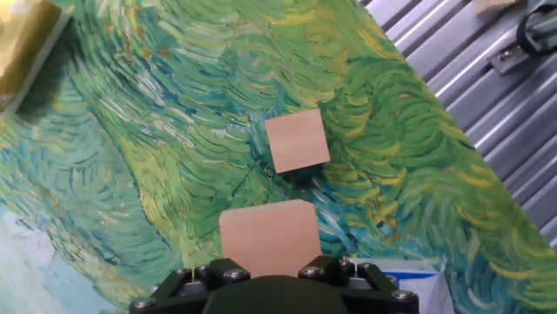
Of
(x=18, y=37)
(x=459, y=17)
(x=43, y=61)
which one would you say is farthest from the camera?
(x=459, y=17)

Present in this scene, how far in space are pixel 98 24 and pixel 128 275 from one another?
0.970 feet

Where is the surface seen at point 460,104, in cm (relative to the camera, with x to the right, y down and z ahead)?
(22.1, -6.0, 48.5)

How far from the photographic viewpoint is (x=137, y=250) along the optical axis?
47.0cm

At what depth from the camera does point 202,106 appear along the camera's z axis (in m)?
0.468

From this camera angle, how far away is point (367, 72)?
47.6 centimetres

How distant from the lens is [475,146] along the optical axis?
0.487 meters

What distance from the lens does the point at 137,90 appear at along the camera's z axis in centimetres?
46.4

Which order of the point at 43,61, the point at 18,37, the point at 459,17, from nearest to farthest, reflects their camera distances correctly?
the point at 18,37 → the point at 43,61 → the point at 459,17

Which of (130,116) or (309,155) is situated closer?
(309,155)

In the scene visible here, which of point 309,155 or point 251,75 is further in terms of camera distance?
point 251,75

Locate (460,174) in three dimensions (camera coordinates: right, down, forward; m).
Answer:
(0.221, 0.026, 0.485)

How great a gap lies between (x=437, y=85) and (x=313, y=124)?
17.7 centimetres

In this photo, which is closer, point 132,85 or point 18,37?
point 18,37

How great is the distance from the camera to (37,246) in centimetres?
46.5

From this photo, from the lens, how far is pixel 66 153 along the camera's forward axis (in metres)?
0.462

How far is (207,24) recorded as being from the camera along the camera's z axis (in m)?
0.465

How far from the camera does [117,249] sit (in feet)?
1.537

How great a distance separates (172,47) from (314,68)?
0.557 feet

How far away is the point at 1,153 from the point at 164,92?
20.1 centimetres

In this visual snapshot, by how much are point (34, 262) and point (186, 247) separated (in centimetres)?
17.8

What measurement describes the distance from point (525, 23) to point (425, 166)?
7.70 inches

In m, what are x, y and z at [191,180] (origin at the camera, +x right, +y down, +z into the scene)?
(-0.108, 0.032, 0.470)
